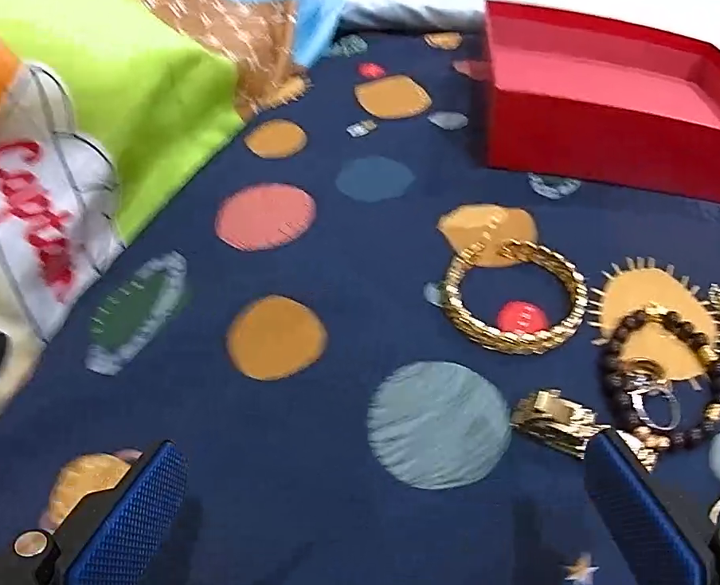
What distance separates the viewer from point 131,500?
3.36 inches

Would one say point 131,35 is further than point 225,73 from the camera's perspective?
No

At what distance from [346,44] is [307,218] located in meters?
0.28

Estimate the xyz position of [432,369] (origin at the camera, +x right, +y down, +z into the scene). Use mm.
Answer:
(26, 28, 175)

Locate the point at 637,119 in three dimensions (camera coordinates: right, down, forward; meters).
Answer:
(0.145, -0.092, 0.217)

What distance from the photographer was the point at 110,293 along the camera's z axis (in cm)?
20.8

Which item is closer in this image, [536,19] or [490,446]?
[490,446]

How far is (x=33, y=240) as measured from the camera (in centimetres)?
19.2

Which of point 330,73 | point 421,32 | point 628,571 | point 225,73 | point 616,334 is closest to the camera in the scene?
point 628,571

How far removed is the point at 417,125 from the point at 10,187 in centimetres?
24.1

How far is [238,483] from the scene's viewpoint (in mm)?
147

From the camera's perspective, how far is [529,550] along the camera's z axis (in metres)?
0.13

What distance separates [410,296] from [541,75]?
28.0 centimetres

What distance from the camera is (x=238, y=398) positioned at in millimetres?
168

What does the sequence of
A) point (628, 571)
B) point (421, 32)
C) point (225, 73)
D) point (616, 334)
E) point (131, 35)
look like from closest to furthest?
point (628, 571)
point (616, 334)
point (131, 35)
point (225, 73)
point (421, 32)

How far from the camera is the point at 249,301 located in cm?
20.1

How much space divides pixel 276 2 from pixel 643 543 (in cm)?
45.4

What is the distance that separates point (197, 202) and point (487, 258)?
6.09 inches

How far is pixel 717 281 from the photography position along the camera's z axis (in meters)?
0.20

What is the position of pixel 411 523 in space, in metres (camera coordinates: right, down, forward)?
(0.015, 0.070, 0.136)

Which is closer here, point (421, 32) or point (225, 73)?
point (225, 73)

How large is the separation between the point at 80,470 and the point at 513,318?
6.94 inches

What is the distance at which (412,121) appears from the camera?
1.008 feet
